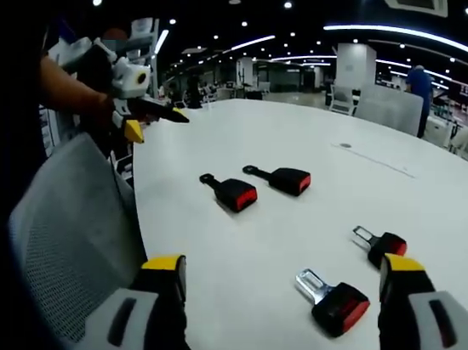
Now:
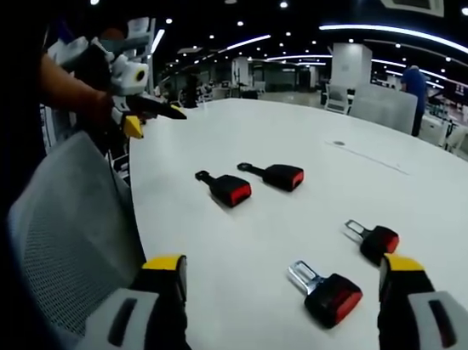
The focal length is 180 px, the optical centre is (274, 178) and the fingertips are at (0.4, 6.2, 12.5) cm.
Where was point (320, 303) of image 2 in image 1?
[328, 312]
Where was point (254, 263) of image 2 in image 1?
[260, 270]
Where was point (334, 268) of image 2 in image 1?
[341, 275]
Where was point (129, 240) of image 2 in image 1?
[132, 243]
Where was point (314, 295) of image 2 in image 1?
[321, 304]
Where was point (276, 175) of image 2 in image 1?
[282, 179]
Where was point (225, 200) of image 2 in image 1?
[231, 205]
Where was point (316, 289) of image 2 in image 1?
[324, 298]
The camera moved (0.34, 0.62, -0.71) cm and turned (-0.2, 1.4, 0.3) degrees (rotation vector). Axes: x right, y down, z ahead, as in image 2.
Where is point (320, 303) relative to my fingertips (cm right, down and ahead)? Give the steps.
Same point in image 1: (328, 312)
Lens distortion: too large to triangulate
Estimated depth: about 13.5 cm
Right of the camera: about 4.4 cm
Down from the camera: about 11.8 cm
Offset = (right, down, depth) - fingertips = (4.4, 11.8, 13.5) - (0.4, 6.2, 12.5) = (4.0, 5.6, 1.0) cm
If I closed now, would that point be between the fingertips? no
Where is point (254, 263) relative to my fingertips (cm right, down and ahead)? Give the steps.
Same point in image 1: (260, 270)
Lens distortion: small
Corrected for the turn = (260, 270) rotated by (0.2, -1.4, -0.3) degrees = (256, 269)
Disparity in y = 269 - 263 = 6 px, too small to triangulate
Estimated depth: about 20.4 cm
Right of the camera: about -2.4 cm
Down from the camera: about 10.6 cm
Offset = (right, down, depth) - fingertips = (-2.4, 10.6, 20.4) - (0.4, 6.2, 12.5) = (-2.8, 4.4, 7.9) cm
If I closed now, would that point be between the fingertips? no
